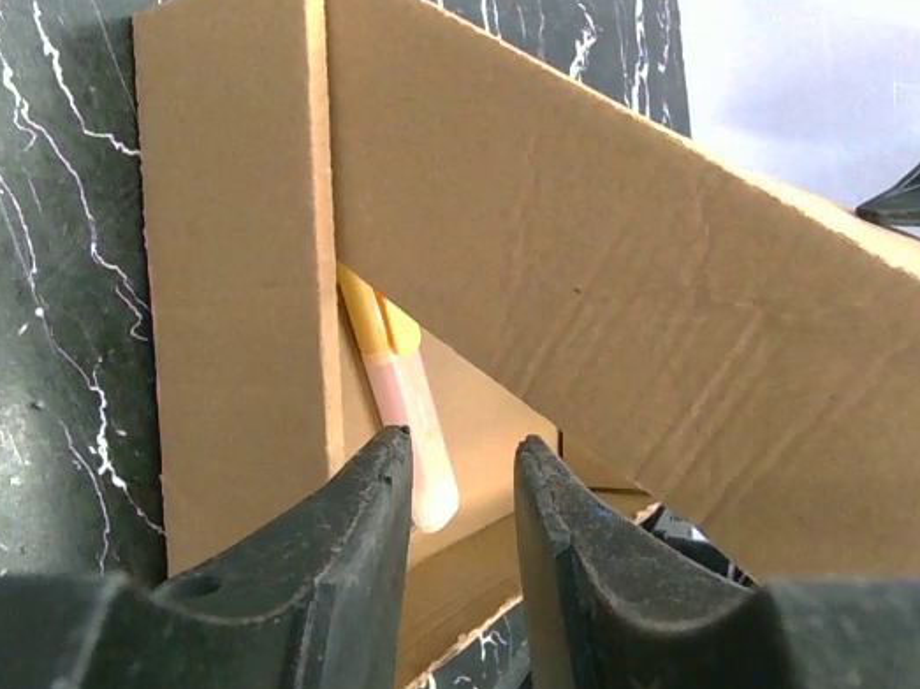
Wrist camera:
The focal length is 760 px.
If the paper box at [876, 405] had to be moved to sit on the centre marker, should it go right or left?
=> Left.
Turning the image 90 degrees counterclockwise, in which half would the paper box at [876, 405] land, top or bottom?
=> Top.
